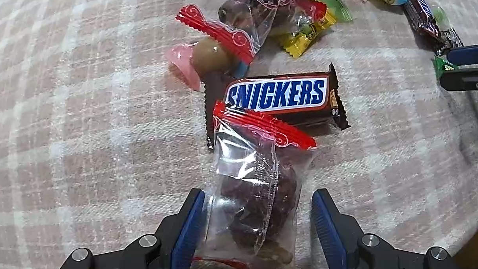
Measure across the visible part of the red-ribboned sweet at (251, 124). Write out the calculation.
Real size ≈ 5.2 cm
Opposite edges: (213, 114), (315, 142)
Size in pixels = √((315 − 213)² + (142 − 114)²) = 106 px
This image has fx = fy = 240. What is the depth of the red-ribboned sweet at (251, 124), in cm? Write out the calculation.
Depth = focal length × real size ÷ size in pixels = 240 × 5.2 ÷ 106 = 11.8 cm
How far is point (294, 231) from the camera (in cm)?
11.0
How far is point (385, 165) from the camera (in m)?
0.142
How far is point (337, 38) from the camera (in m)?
0.164
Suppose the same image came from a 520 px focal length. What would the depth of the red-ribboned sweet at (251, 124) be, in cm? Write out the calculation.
Depth = focal length × real size ÷ size in pixels = 520 × 5.2 ÷ 106 = 25.5 cm
